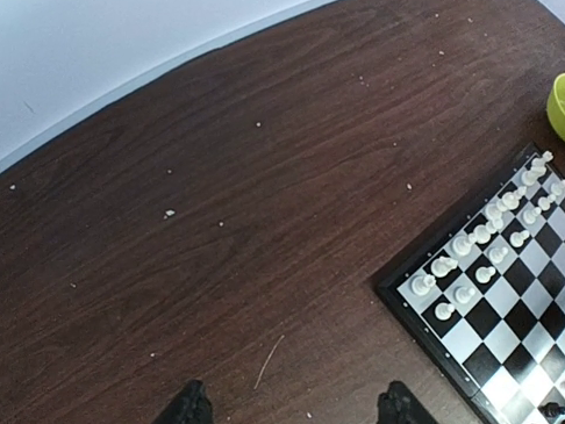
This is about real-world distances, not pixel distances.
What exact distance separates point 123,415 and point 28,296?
161mm

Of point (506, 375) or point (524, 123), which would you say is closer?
point (506, 375)

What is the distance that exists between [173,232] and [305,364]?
18.0 cm

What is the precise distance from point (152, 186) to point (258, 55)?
8.50 inches

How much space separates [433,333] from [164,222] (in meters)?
0.282

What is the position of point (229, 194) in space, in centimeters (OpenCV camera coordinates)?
(-5.4, -1.8, 39.9)

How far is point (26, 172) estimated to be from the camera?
407 millimetres

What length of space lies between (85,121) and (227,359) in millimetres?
326

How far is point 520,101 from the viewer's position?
45.6 cm

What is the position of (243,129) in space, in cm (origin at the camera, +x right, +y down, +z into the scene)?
(-4.4, -9.2, 42.9)

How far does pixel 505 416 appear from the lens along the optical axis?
0.974 feet

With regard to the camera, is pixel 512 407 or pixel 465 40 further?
pixel 465 40

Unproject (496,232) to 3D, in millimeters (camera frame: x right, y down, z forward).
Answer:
(223, 23, 366)

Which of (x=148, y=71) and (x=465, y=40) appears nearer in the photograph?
(x=148, y=71)

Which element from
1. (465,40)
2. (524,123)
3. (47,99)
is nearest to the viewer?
(47,99)

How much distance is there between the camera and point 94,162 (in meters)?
0.412

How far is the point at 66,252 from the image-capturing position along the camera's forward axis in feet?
1.218

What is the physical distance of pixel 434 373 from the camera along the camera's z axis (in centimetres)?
33.1

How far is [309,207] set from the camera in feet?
1.293

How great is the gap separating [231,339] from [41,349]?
0.201 m

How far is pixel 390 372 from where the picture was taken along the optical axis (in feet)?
1.092

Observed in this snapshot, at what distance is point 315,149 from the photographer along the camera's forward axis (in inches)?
16.54

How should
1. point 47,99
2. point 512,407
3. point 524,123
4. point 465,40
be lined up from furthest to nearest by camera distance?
point 465,40 → point 524,123 → point 47,99 → point 512,407
